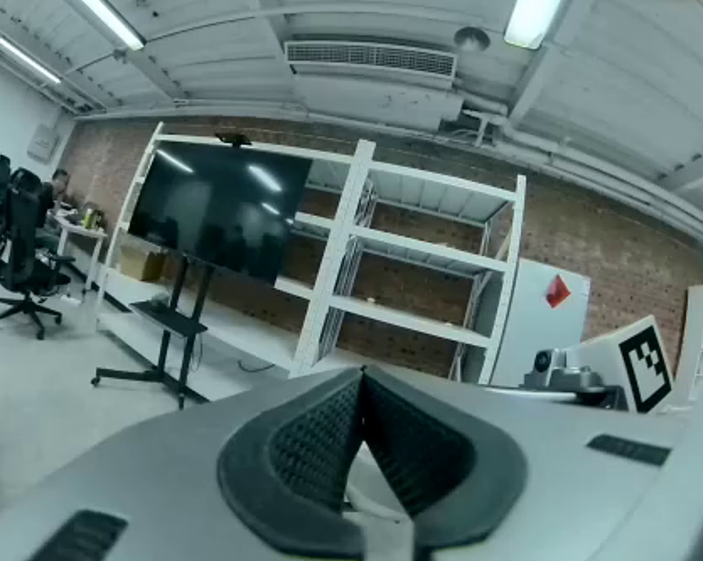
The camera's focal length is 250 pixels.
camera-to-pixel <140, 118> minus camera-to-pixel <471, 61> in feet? 4.5 feet.
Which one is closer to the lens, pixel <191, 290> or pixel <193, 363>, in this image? Pixel <193, 363>.
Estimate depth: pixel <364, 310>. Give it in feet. 4.4 feet.
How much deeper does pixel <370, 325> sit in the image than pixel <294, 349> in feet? 1.1 feet.
